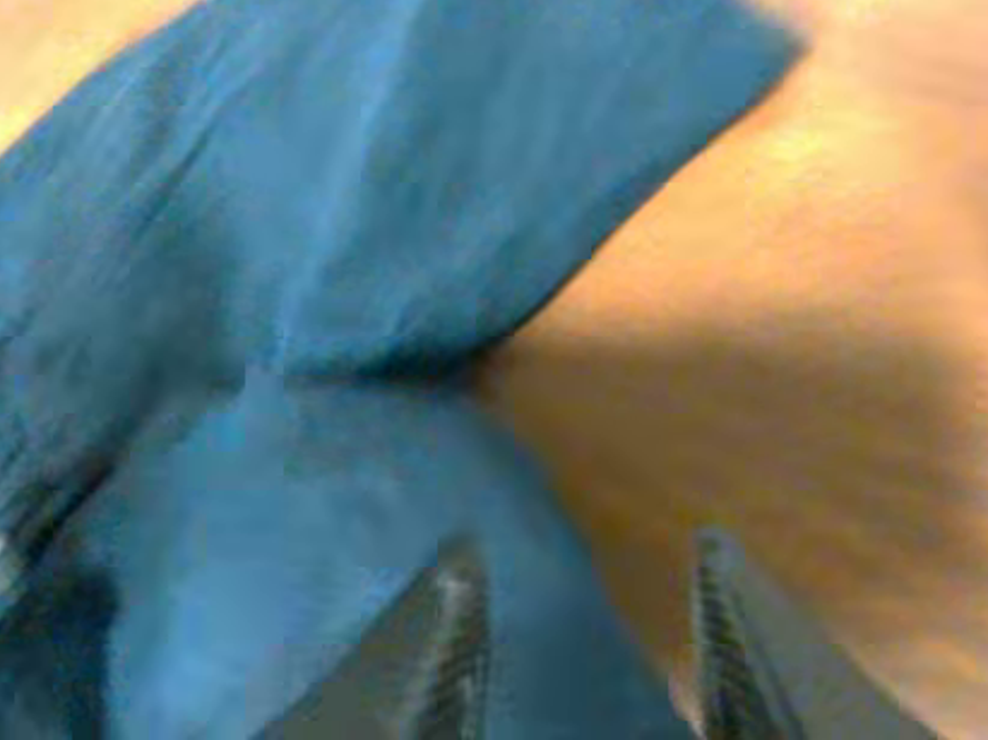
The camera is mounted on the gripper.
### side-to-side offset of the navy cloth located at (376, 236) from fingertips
Left by 10.0 centimetres

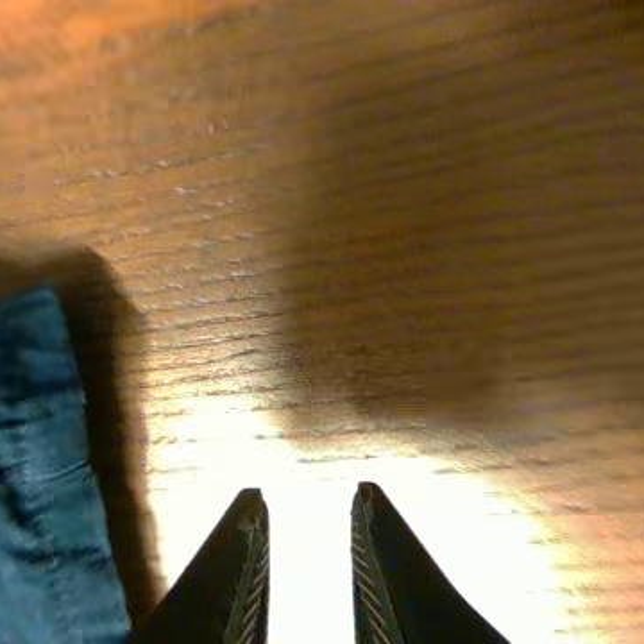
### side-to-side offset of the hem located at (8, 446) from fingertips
Left by 6.1 centimetres

